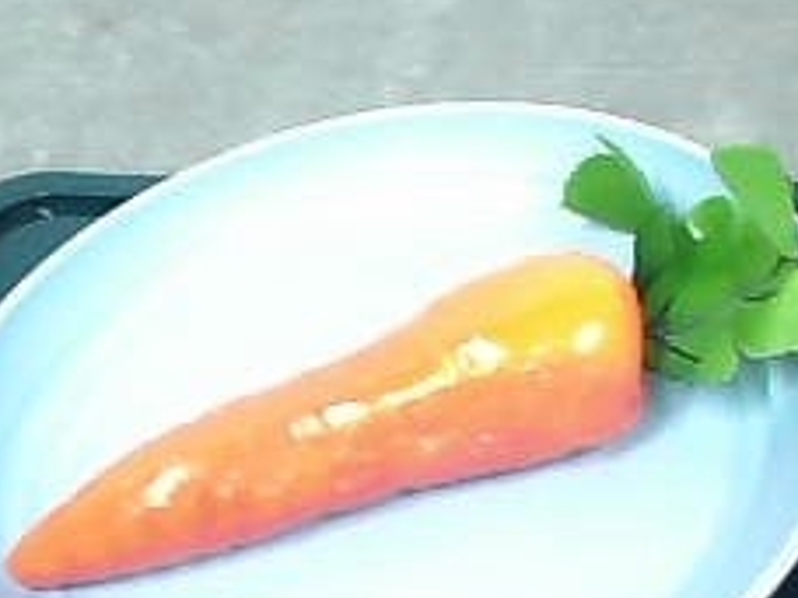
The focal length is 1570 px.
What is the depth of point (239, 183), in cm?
38.7
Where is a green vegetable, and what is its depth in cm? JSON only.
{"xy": [729, 281], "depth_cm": 32.2}
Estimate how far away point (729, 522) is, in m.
0.312
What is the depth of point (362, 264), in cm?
38.2
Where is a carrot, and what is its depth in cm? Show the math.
Pixel: (509, 375)
Edges: (31, 528), (642, 324)
Size in pixels = √((642 − 31)² + (528 − 324)²) = 644 px
True size ≈ 13.1 cm
Distance = focal length × true size / size in pixels = 1570 × 13.1 / 644 = 31.9 cm
